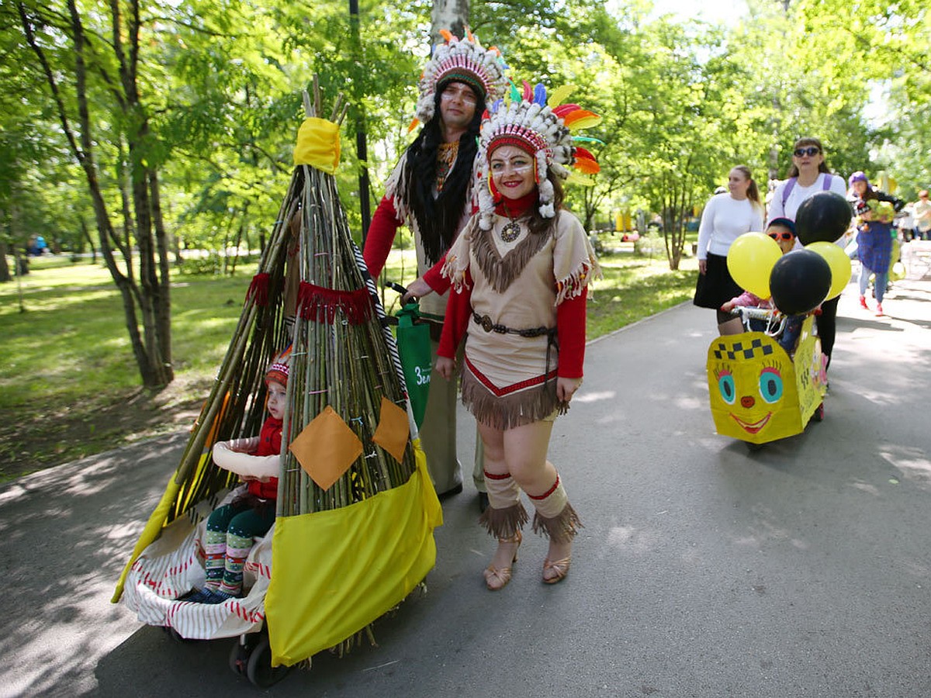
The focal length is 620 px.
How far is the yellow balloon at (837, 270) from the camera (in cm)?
382.2
